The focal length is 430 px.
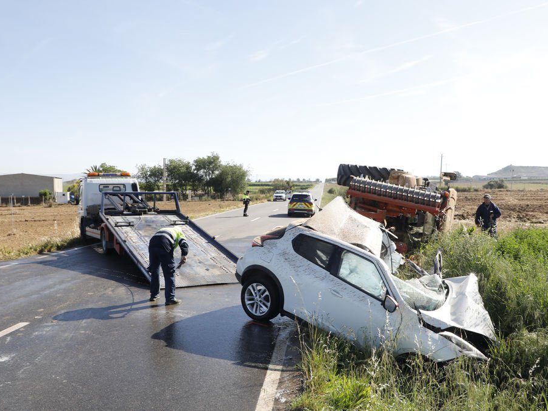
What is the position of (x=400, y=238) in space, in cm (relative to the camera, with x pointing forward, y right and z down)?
(1169, 347, 92)

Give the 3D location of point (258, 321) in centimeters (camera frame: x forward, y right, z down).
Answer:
(648, -23, 173)

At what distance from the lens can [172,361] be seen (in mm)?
5123

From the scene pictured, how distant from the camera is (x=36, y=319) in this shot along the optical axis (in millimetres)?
6708

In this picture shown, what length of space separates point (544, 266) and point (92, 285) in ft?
27.6

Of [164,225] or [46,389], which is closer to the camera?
[46,389]

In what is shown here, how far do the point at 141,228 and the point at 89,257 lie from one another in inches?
86.9

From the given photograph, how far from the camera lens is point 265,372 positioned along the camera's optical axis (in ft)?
15.9

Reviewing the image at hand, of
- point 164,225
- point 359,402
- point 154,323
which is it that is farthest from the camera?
point 164,225

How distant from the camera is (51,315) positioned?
6.94 meters

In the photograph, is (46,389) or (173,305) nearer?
(46,389)

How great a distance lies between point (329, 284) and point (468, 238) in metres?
4.87

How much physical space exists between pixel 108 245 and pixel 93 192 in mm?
3147

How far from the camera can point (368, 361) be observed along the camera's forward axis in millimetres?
4750

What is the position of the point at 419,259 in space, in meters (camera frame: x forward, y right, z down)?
(9.85, 3.36, 1.24)

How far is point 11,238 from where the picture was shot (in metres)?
20.3

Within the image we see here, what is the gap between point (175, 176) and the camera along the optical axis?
79.9m

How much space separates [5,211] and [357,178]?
46.9m

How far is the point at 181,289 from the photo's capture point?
8.77m

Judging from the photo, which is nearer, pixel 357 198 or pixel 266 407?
pixel 266 407

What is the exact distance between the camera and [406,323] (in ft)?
15.4

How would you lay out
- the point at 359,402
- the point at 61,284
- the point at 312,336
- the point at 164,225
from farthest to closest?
the point at 164,225
the point at 61,284
the point at 312,336
the point at 359,402

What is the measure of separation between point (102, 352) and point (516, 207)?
37321mm
